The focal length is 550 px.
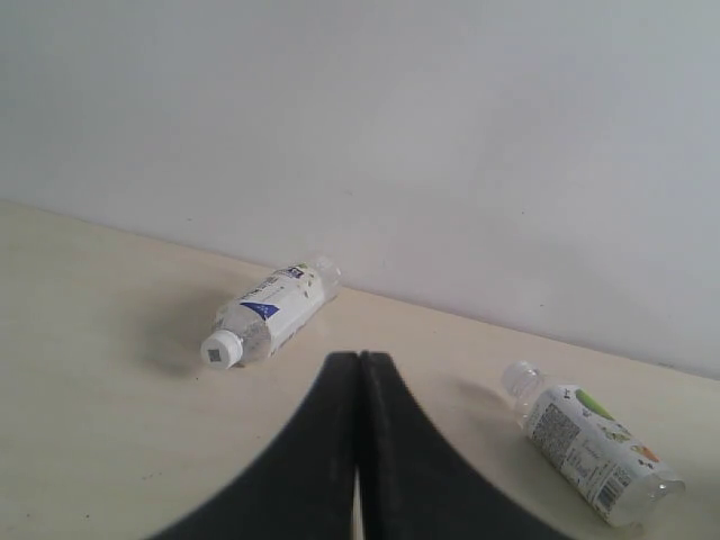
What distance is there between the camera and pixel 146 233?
0.65 metres

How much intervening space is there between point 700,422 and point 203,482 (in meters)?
0.66

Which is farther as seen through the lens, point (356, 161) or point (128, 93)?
point (356, 161)

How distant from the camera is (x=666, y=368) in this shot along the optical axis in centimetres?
86.7

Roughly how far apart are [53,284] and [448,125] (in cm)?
44.5

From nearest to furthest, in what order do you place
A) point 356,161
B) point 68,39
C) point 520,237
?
point 68,39, point 356,161, point 520,237

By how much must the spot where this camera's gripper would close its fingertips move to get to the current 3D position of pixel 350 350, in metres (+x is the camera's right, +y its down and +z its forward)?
(-0.009, 0.081, 0.471)

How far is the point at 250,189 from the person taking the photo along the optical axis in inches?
25.48

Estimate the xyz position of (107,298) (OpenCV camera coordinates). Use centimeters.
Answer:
(-23.5, 5.1, 52.5)

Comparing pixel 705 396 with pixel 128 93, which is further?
pixel 705 396

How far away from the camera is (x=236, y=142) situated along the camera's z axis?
2.032ft

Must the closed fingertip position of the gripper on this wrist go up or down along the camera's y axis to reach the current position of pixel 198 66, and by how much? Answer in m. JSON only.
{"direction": "up", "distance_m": 0.217}

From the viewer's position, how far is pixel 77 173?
611 mm

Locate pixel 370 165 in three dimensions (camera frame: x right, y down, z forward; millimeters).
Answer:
(16, -94, 655)

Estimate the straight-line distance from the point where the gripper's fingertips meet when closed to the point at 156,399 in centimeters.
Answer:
35.4

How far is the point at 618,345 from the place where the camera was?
0.85 metres

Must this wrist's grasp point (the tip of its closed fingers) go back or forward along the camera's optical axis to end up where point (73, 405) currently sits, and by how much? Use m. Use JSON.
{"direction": "forward", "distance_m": 0.274}

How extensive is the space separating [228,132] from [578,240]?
47.6 cm

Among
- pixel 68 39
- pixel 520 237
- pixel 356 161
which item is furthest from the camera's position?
pixel 520 237

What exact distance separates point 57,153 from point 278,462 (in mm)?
622

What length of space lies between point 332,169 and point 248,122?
0.11m

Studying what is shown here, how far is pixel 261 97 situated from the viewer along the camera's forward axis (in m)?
0.60

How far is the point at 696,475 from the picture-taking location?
601mm

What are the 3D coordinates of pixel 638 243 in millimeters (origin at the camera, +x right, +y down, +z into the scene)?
(386, -2, 767)

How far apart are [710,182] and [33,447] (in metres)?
0.80

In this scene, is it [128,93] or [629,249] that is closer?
[128,93]

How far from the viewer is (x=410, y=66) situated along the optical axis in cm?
60.9
